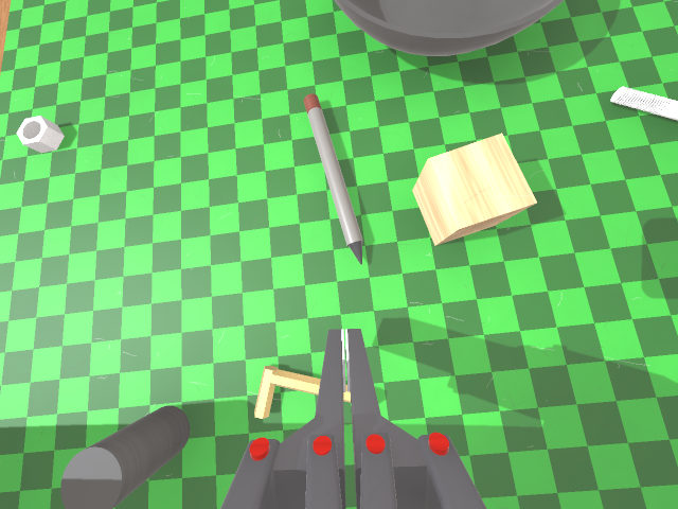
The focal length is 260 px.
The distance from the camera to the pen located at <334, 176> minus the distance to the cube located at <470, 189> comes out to 34 millimeters.
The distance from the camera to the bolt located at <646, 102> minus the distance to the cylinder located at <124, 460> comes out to 39 millimeters.
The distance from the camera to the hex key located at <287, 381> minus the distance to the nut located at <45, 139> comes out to -36 millimeters.
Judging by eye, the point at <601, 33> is 160 millimeters from the camera.
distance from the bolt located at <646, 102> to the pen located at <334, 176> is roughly 177 millimeters
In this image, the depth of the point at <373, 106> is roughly 164 millimeters.
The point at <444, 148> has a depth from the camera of 155 millimeters.
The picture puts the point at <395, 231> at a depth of 149 millimeters.
